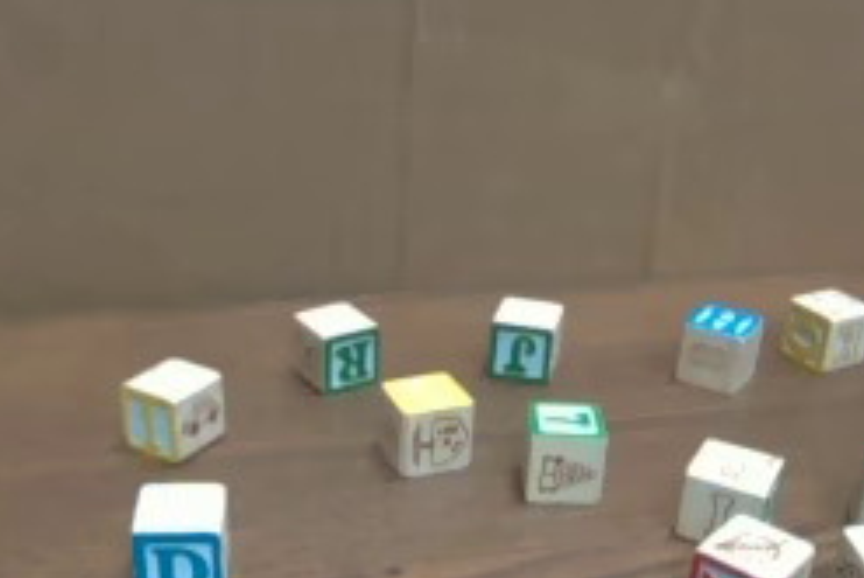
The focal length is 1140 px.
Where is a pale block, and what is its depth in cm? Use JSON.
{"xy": [736, 478], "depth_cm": 41.6}
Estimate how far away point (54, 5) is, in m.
0.532
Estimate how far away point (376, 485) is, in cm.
46.0
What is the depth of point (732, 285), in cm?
65.8
